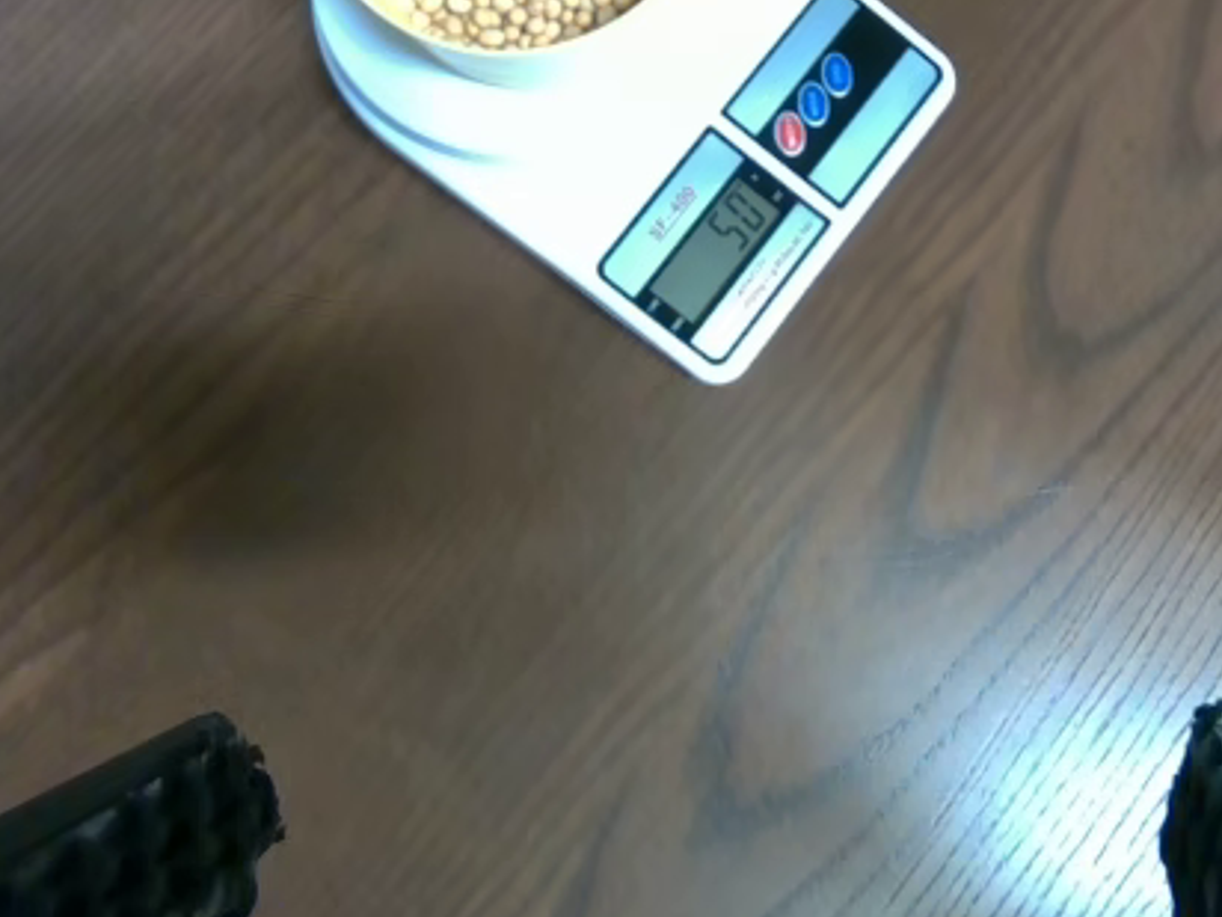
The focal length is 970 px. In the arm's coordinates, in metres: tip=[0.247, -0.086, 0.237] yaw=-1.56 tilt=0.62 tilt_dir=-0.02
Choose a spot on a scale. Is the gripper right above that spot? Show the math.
Scale: at (695, 143)
Spot straight below the gripper: (707, 660)
Error right in the image ≈ -0.007 m
Error up in the image ≈ 0.181 m
Image right, in the arm's axes = (cos(yaw), sin(yaw)) = (cos(-1.56), sin(-1.56)) = (0.011, -1.000)
Image up, in the arm's axes = (-sin(yaw), cos(yaw)) = (1.000, 0.011)
Move = error right × image right + error up × image up = -0.007 × (0.011, -1.000) + 0.181 × (1.000, 0.011) = (0.181, 0.009) m
Goal = tip + move = (0.247, -0.086) + (0.181, 0.009) = (0.428, -0.077) m
Distance to move = √(0.181² + 0.009²) = 0.181 m
Lined up (within 0.02 m)? 0.181 ≥ 0.02, so no
